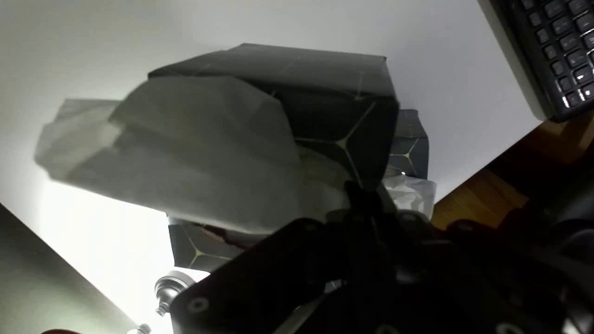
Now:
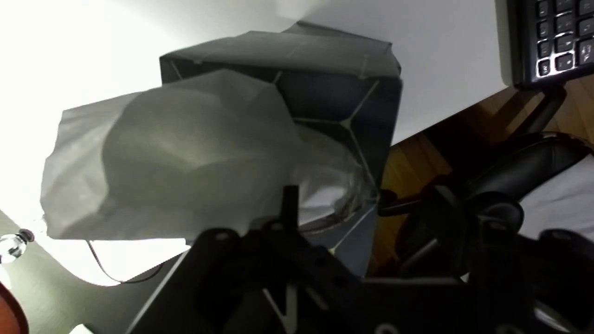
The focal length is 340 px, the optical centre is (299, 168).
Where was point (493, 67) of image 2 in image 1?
[522, 108]
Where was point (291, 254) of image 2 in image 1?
on the gripper
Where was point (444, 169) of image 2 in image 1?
[520, 202]
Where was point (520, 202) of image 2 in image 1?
out of view
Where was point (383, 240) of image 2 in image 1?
hidden
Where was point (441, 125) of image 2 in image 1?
[505, 157]
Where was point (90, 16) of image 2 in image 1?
hidden
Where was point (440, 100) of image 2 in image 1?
[480, 146]
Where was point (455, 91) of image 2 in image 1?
[491, 135]
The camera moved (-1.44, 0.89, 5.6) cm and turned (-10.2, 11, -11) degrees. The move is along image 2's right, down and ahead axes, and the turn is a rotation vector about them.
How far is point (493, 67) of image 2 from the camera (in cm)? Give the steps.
Same point in image 1: (522, 108)
Lens distortion: small
With the camera's turn undone = (522, 108) rotated by (10.2, -11, 11) degrees = (456, 88)
Shift in x = 456 − 493 = -37 px
Pixels from centre = 456 − 299 = 157 px
Depth = (focal length × move right − pixels from centre × move ahead) / shift = (340 × (-1.44) − 157 × 5.6) / (-37) = (-489.6 − 879.2) / (-37) = -1368.8 / (-37) = 37.0 cm
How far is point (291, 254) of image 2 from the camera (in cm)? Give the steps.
Same point in image 1: it moves with the camera, so can't triangulate
Estimated depth ≈ 9.8 cm
